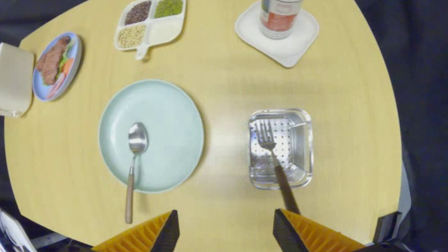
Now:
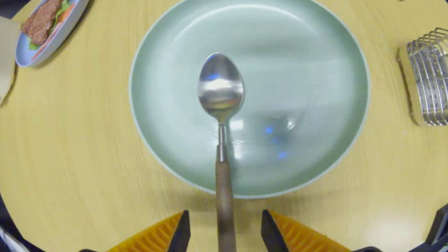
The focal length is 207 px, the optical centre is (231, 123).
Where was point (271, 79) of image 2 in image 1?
[160, 138]
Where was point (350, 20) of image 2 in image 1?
[221, 98]
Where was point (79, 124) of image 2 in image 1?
[76, 145]
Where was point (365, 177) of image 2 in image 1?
[209, 197]
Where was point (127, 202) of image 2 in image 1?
[97, 188]
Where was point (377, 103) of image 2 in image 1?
[222, 156]
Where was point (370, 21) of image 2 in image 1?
[239, 97]
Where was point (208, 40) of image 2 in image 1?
[135, 113]
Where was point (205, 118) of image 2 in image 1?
[130, 154]
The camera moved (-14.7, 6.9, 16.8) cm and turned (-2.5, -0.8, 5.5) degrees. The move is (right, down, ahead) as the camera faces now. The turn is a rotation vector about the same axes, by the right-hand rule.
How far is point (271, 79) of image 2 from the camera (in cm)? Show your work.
Same point in image 1: (160, 138)
Lens distortion: too large to triangulate
Estimated depth ≈ 17.2 cm
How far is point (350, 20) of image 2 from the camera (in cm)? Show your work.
Same point in image 1: (221, 98)
Lens distortion: too large to triangulate
Estimated depth ≈ 17.0 cm
